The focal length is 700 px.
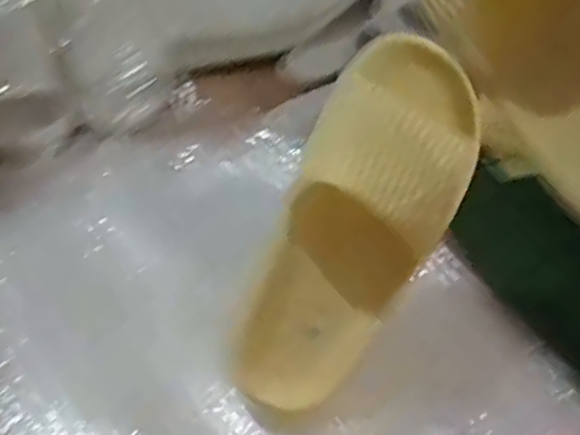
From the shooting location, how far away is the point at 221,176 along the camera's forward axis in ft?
2.092

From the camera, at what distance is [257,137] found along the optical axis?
0.666 m

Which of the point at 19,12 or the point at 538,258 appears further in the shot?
the point at 19,12

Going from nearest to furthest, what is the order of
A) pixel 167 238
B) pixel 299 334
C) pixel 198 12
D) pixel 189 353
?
pixel 299 334 < pixel 189 353 < pixel 167 238 < pixel 198 12

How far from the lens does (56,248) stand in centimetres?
55.3

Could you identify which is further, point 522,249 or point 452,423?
point 522,249

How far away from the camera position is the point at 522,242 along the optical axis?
628mm

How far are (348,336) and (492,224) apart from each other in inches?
9.90

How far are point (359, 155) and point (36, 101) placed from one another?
43.2 cm

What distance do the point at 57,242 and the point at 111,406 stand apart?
0.523 feet

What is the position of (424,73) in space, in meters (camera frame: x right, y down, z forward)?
(0.083, -0.089, 0.429)

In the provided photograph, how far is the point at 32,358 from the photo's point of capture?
0.482 metres

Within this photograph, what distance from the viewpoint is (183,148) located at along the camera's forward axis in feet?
2.215

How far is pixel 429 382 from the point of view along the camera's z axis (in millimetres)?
459

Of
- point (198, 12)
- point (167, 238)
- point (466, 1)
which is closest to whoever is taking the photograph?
point (466, 1)

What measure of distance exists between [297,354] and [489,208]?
278 mm

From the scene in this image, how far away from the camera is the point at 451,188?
41.3cm

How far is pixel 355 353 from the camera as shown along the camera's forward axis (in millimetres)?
447

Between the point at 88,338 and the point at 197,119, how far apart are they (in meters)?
0.291

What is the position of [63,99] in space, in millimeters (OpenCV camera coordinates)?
(-231, -121, 716)

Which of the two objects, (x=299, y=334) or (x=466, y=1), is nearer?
(x=466, y=1)

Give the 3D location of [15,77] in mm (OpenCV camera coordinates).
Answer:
(-269, -138, 691)

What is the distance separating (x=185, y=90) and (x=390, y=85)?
41.5 centimetres
